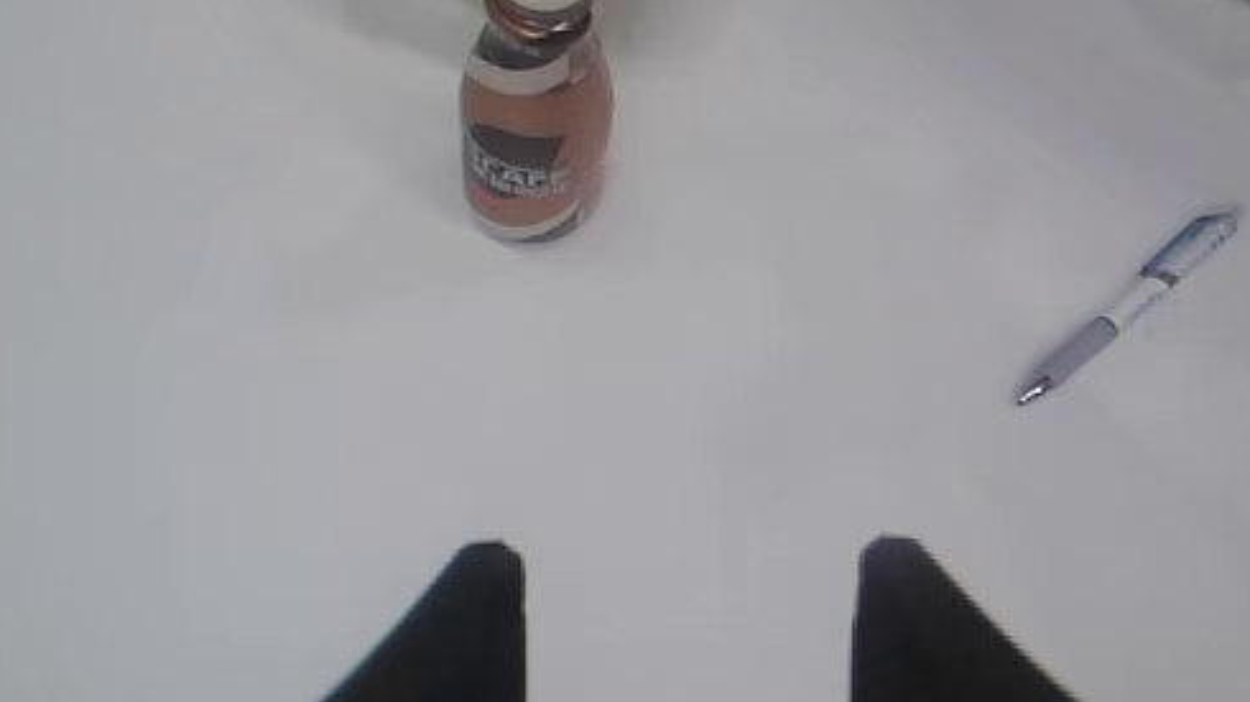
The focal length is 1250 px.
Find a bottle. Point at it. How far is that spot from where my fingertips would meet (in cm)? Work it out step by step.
Where the fingertips would meet: pixel (690, 630), depth ≈ 12.0 cm
Bottle: pixel (539, 98), depth ≈ 43.1 cm
Forward = object depth − fingertip depth = 43.1 − 12.0 = 31.1 cm
Right of the fingertips ≈ -4.6 cm
Down from the fingertips ≈ -10.1 cm
Distance = √(forward² + right² + down²) = √(31.1² + (-4.6)² + (-10.1)²) = 33.0 cm
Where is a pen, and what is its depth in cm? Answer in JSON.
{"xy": [1207, 233], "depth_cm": 55.5}
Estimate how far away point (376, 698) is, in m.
0.089
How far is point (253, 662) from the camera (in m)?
0.449
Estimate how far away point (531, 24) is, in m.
0.400
